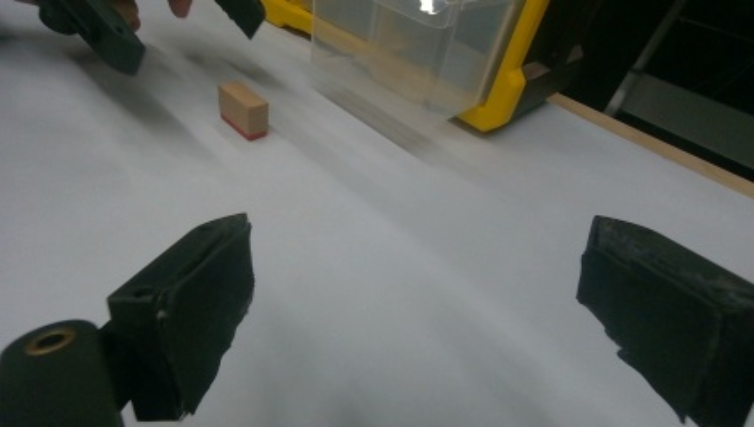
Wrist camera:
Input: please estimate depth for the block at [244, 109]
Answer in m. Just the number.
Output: 0.235
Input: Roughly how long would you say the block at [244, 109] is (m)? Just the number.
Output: 0.039
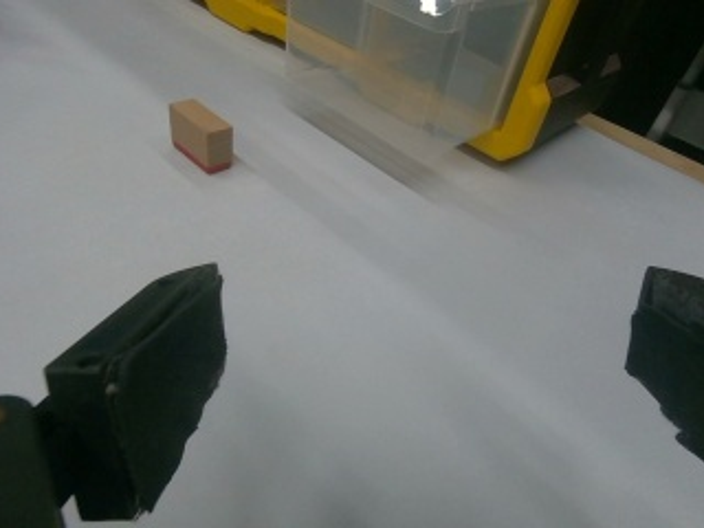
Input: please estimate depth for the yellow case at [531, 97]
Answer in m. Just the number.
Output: 0.271
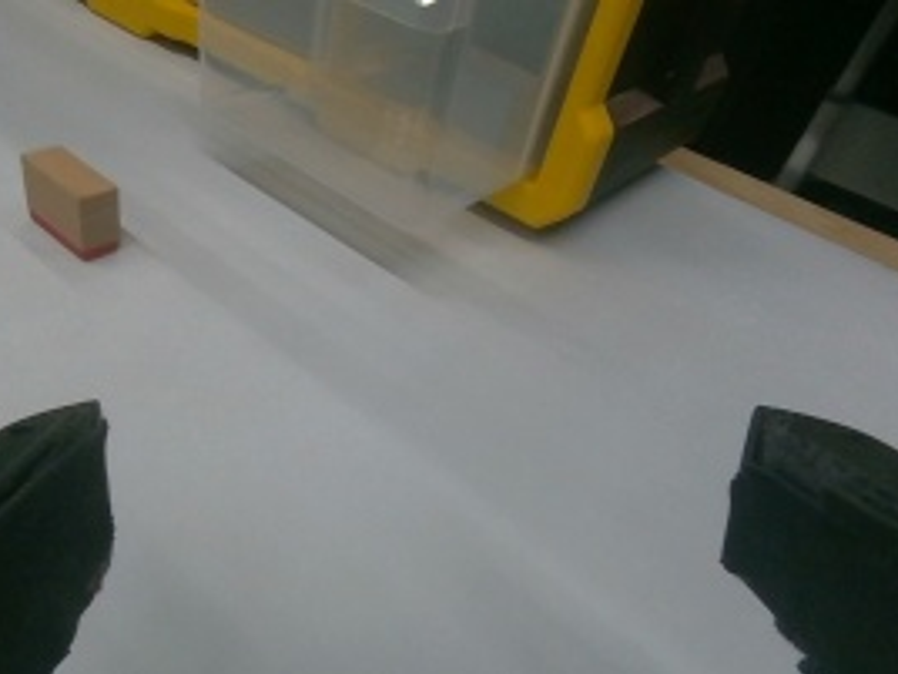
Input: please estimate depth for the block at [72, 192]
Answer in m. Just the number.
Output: 0.230
